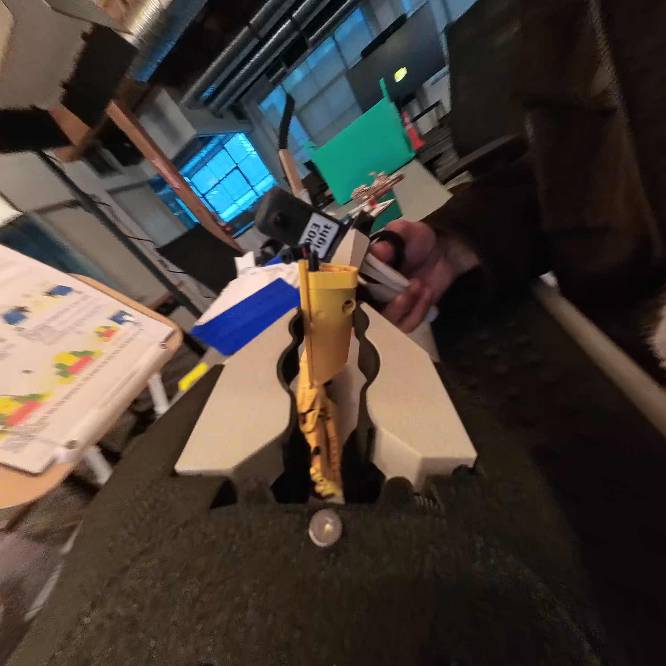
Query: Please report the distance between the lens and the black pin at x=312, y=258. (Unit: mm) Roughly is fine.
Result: ~121 mm
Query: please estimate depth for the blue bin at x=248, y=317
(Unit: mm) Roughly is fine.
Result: ~608 mm
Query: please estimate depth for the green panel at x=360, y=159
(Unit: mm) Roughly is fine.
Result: ~1249 mm
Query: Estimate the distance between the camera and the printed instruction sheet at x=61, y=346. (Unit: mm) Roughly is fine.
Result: ~421 mm
